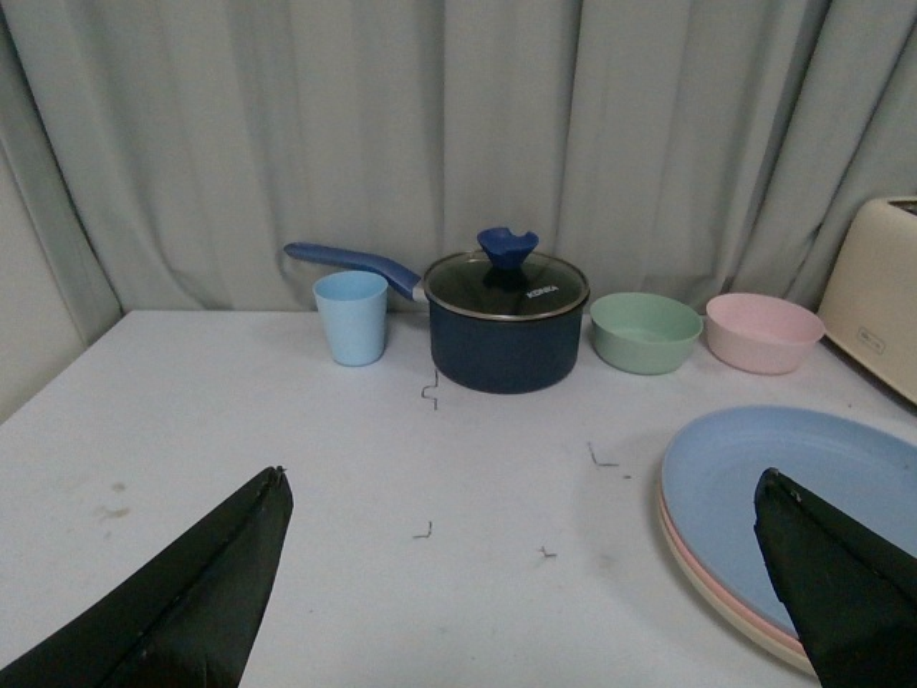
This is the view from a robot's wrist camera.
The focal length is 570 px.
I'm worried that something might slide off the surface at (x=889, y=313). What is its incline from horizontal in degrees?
Around 88°.

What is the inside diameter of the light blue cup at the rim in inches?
Around 2.7 inches.

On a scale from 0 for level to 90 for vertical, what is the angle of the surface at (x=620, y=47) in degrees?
Around 85°.

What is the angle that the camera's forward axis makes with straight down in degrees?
Around 60°.

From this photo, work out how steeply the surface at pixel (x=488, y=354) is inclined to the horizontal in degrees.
Around 85°.

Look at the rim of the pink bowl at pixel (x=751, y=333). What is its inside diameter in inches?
Around 4.1 inches.

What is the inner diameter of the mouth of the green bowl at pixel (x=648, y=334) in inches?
Around 4.1 inches.

